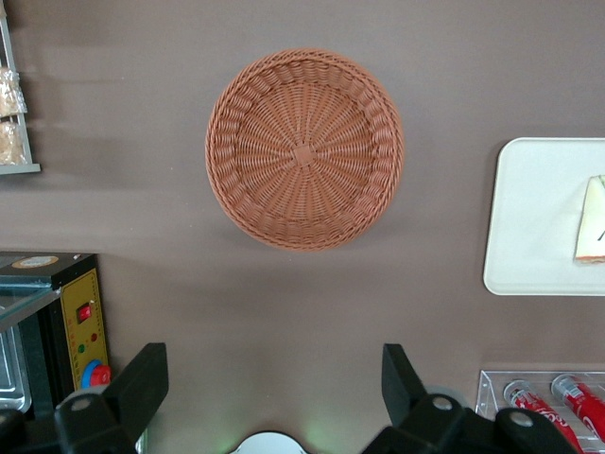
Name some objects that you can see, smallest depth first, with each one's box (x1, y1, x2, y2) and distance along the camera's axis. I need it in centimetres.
1. black yellow machine: [0, 252, 111, 419], 53.4 cm
2. round wicker basket: [206, 48, 404, 251], 58.6 cm
3. white rectangular tray: [484, 138, 605, 295], 59.4 cm
4. red soda can: [551, 375, 605, 441], 64.0 cm
5. red soda can: [504, 379, 583, 454], 65.1 cm

